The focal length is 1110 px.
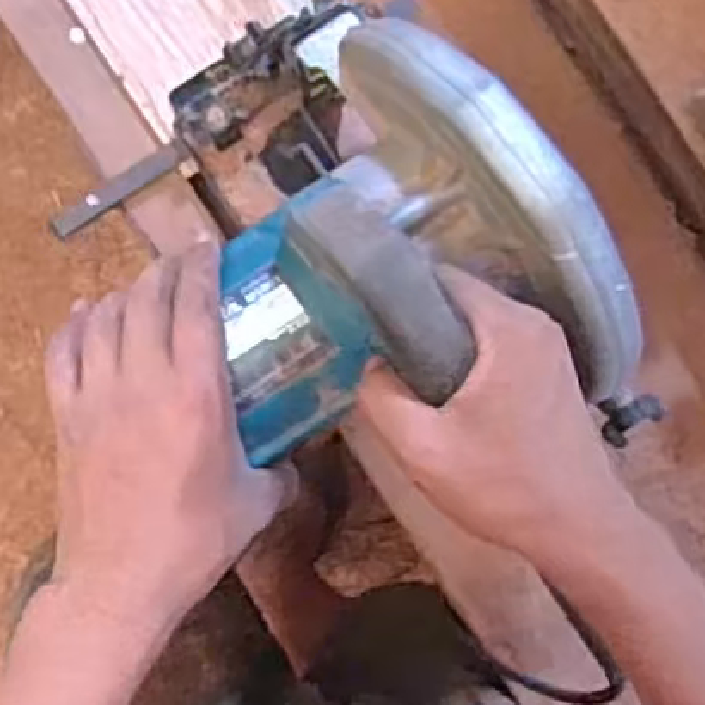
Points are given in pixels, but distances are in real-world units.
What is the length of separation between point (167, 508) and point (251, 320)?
88 mm

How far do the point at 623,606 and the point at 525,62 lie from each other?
0.441 meters

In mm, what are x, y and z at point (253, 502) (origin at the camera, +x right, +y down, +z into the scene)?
(-42, 63, 477)

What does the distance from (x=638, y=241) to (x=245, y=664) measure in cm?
36.7

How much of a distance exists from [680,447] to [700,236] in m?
0.149

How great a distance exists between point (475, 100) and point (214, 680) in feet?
1.157

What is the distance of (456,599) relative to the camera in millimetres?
681

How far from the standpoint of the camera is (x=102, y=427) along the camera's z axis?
45.9 cm

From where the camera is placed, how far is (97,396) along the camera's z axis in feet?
1.531

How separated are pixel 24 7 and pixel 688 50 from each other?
375 mm

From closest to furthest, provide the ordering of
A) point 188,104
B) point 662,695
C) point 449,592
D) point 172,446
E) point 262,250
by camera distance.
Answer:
1. point 662,695
2. point 172,446
3. point 262,250
4. point 188,104
5. point 449,592

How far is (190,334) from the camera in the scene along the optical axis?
18.37 inches

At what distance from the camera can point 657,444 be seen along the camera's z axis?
2.362ft

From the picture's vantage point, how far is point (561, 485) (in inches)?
16.07

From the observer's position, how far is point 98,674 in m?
0.418

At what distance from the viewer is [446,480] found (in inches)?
16.33

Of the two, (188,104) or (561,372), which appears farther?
(188,104)

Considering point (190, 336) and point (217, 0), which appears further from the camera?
point (217, 0)

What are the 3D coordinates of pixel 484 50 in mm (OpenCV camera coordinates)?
(90, -206, 738)

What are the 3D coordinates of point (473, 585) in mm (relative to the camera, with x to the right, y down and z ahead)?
(74, 140, 684)

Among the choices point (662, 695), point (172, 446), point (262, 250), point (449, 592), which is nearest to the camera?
point (662, 695)

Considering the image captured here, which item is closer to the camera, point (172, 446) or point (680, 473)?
point (172, 446)

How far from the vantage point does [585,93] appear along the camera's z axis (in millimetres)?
734
